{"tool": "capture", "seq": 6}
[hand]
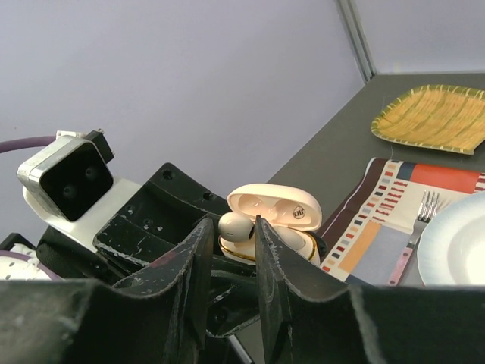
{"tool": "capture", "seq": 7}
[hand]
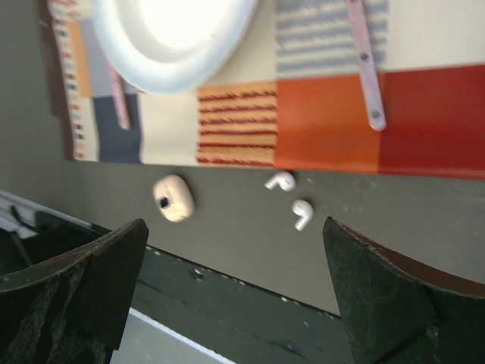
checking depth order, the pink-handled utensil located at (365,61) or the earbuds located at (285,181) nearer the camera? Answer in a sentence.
The pink-handled utensil is closest.
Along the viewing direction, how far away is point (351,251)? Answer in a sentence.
Its depth is about 113 mm.
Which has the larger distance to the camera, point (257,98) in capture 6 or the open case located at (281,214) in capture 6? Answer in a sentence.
The farther one is point (257,98) in capture 6.
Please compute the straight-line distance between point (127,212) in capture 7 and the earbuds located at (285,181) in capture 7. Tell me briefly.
Looks like 251 mm.
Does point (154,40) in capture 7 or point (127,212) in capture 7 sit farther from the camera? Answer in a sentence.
That's point (127,212) in capture 7.
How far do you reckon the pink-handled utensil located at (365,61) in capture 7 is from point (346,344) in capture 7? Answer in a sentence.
That's roughly 269 mm.
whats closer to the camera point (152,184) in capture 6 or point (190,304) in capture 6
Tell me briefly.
point (190,304) in capture 6
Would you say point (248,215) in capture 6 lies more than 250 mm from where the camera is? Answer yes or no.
No.
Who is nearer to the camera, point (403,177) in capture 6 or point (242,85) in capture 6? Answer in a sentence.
I'd say point (403,177) in capture 6.
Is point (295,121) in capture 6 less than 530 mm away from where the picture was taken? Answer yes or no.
No.
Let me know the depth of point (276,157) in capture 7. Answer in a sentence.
The depth is 283 mm.
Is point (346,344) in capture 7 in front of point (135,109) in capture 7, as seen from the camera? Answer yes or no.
Yes.
